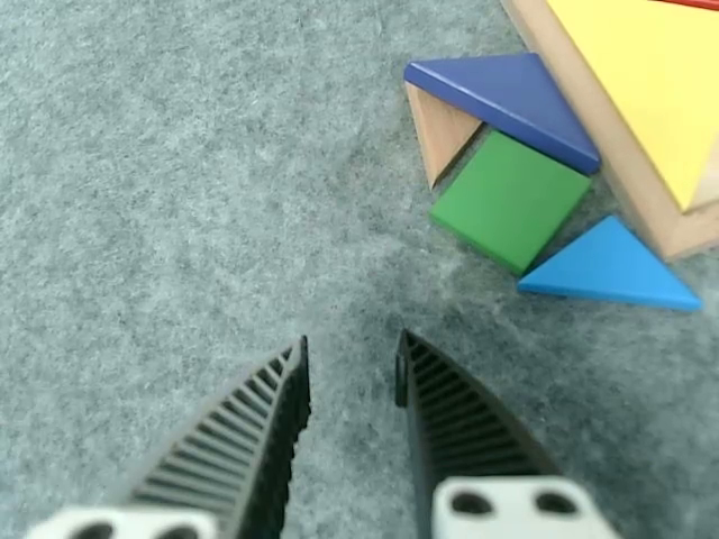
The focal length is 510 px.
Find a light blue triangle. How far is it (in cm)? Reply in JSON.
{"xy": [612, 266], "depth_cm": 13.5}
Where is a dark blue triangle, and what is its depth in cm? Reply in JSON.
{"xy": [504, 97], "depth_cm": 15.6}
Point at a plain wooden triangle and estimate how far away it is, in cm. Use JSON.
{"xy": [439, 130], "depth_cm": 16.3}
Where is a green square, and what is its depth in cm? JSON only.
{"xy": [511, 200], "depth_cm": 14.8}
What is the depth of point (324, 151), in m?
0.177
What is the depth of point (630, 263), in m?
0.135
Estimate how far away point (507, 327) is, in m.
0.145
